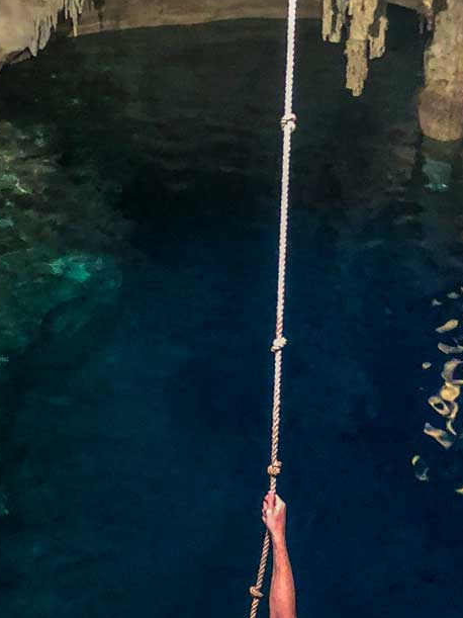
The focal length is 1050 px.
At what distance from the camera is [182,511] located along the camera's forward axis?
23.6ft

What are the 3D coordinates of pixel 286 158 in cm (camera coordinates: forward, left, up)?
(382, -20, 53)

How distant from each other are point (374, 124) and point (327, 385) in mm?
5242

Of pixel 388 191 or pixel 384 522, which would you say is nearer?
pixel 384 522

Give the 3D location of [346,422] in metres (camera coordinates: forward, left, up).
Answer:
(8.10, -0.89, -0.88)

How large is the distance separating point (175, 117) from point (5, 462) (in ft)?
21.1

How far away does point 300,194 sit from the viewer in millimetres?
11332

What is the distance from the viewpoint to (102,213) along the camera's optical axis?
1084 centimetres

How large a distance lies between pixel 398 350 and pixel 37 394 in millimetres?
3010

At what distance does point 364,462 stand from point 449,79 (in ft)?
17.6

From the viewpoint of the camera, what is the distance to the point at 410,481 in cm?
748

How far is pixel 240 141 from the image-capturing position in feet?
40.9

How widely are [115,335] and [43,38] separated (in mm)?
5553

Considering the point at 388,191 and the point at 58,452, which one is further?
the point at 388,191

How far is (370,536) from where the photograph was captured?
700 centimetres

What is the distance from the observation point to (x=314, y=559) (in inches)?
268

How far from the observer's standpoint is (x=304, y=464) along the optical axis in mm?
7639

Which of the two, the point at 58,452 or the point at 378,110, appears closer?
the point at 58,452

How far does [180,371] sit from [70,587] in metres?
2.47

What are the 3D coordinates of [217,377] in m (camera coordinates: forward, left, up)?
(8.57, 0.11, -0.57)

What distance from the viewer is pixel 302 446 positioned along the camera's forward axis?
782 centimetres
